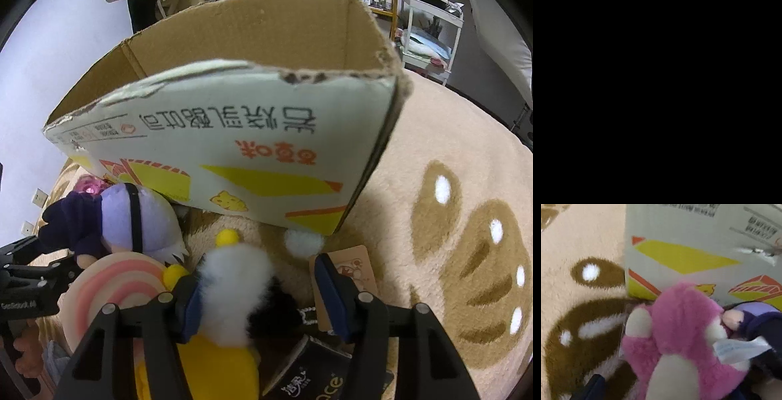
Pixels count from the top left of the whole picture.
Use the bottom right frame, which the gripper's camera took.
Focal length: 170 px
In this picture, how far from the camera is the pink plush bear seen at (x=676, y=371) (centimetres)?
8.2 cm.
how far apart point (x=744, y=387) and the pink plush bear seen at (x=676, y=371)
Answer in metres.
0.044 m.
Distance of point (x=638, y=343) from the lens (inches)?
3.6 in.
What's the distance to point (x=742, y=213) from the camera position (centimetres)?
6.0 cm.
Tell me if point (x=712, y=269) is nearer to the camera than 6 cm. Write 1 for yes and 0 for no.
0
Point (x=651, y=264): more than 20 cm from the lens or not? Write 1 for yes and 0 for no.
0
